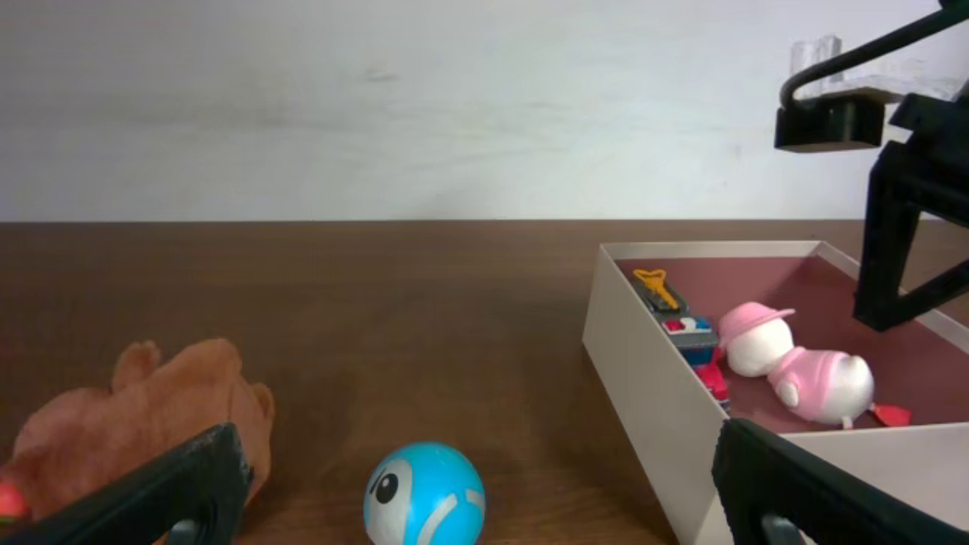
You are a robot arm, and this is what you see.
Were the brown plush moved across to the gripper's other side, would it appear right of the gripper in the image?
Yes.
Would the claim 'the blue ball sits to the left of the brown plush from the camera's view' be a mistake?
Yes.
